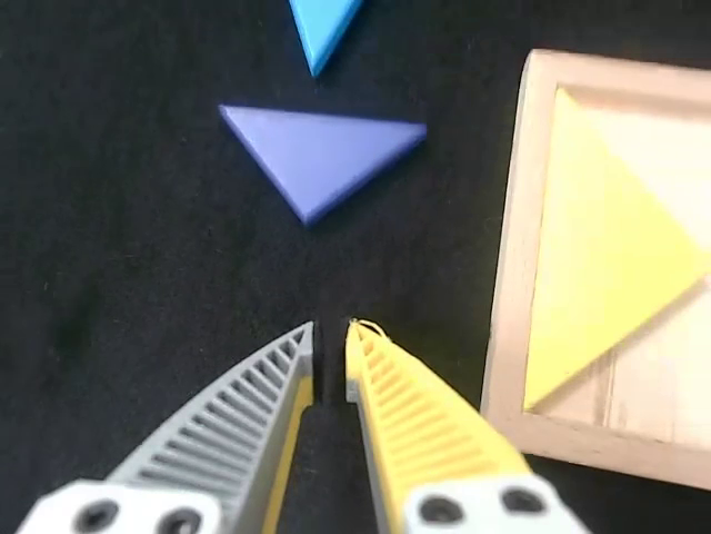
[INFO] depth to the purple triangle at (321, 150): 15.3 cm
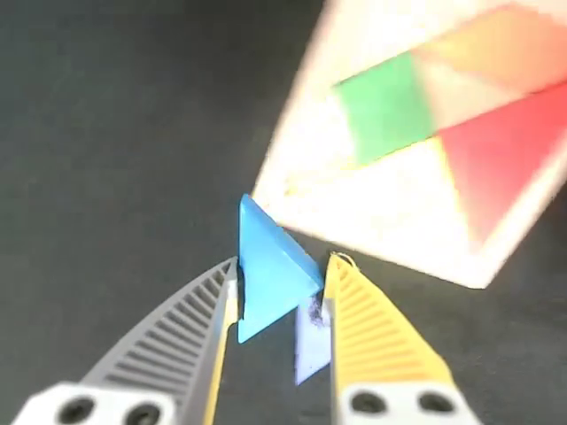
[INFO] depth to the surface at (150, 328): 9.3 cm
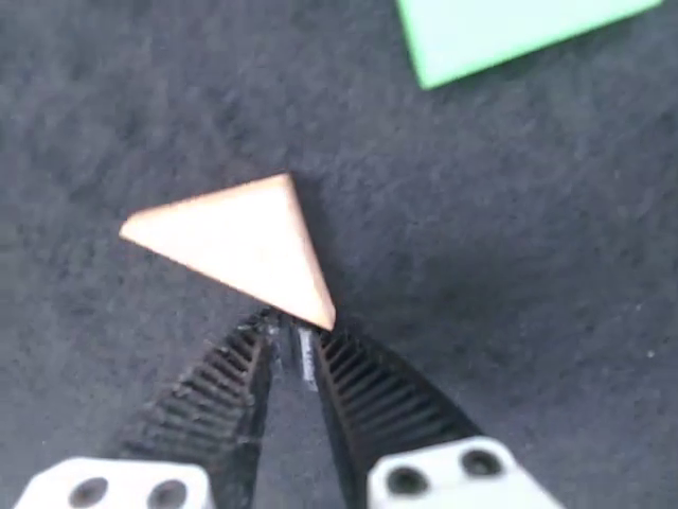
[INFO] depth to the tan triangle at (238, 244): 9.4 cm
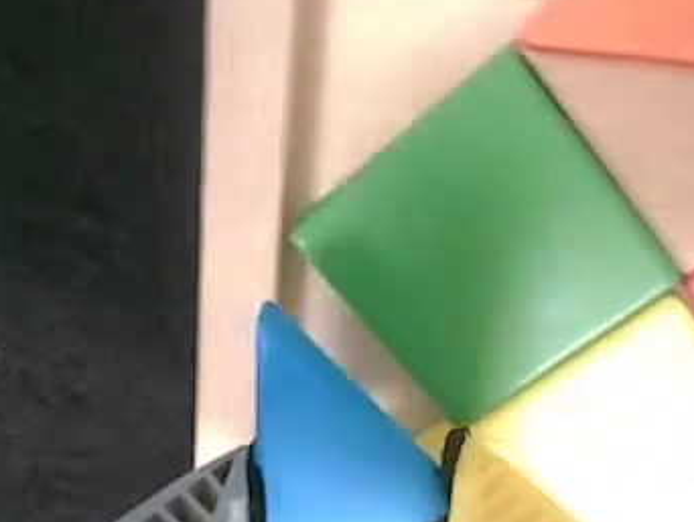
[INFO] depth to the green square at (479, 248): 12.0 cm
